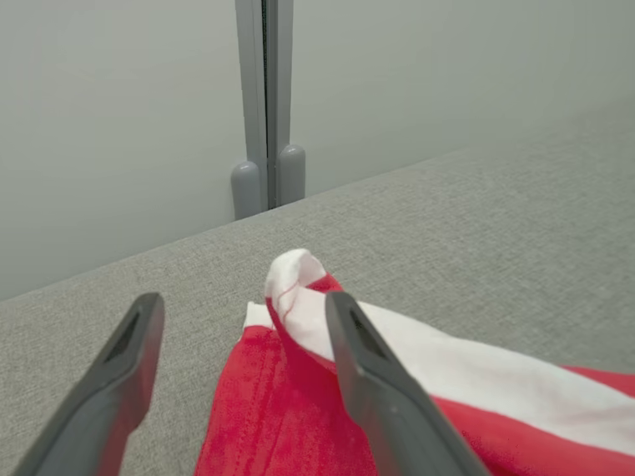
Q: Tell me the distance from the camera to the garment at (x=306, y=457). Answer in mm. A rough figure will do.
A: Approx. 141 mm.
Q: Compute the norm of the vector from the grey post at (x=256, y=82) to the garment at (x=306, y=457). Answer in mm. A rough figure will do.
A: Approx. 404 mm.
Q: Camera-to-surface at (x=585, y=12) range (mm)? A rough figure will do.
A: Approx. 647 mm.
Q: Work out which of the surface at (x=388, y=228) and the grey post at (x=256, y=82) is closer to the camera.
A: The surface at (x=388, y=228).
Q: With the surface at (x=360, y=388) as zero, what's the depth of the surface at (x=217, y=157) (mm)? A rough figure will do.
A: Approx. 399 mm.
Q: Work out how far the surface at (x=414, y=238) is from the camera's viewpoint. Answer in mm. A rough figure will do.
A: Approx. 248 mm.
